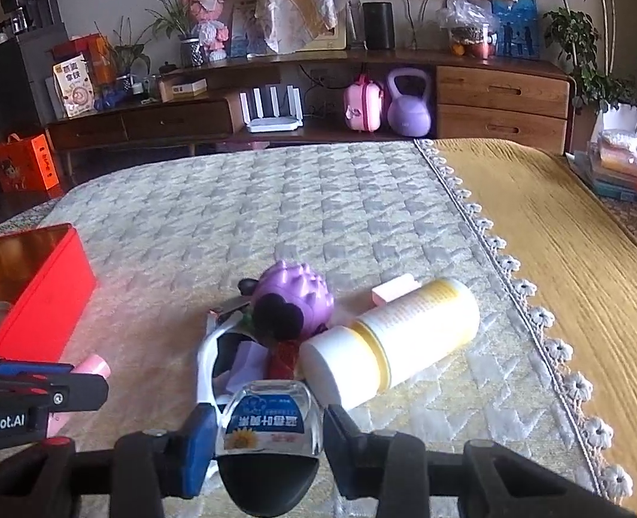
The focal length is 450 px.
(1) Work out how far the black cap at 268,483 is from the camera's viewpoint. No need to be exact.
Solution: 113 mm, roughly.
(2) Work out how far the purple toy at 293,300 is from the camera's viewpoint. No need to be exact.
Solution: 266 mm, roughly.
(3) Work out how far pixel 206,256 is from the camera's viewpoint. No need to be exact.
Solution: 396 mm, roughly.
